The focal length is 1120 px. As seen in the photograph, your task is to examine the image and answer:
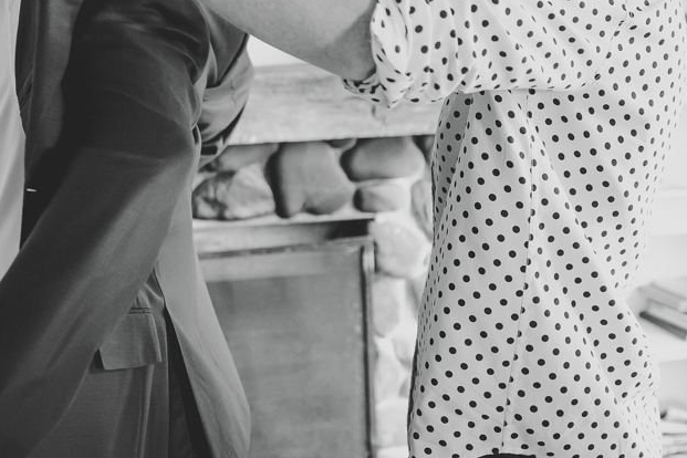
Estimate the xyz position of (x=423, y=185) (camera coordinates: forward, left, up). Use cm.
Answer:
(284, -20, 11)

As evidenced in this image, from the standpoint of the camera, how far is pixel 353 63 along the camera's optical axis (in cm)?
83

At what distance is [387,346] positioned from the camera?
2.88 m

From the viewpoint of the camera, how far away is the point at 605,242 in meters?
1.05

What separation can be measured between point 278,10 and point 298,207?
194 centimetres

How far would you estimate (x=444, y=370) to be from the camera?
3.51 ft

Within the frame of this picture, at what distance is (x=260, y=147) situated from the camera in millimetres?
2714

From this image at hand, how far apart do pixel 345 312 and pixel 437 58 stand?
202 cm

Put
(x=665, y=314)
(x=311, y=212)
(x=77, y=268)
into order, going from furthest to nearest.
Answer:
1. (x=665, y=314)
2. (x=311, y=212)
3. (x=77, y=268)

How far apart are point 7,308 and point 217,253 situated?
2.00 metres

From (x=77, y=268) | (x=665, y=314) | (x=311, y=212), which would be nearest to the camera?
(x=77, y=268)

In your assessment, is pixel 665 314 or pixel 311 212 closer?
pixel 311 212

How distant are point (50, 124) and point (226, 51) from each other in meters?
0.34

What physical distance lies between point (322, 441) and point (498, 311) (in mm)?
1873

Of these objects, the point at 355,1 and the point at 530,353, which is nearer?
the point at 355,1

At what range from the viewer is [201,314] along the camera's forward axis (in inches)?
45.2

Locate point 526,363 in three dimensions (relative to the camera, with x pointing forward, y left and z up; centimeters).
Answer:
(105, -17, -12)

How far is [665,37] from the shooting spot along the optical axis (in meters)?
1.00

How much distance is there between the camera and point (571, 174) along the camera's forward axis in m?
1.02

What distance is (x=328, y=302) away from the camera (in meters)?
2.80

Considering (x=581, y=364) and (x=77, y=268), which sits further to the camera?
(x=581, y=364)

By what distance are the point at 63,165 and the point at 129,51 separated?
0.12m

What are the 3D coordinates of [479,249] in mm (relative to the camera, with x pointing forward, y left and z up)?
(1027, -123, -18)
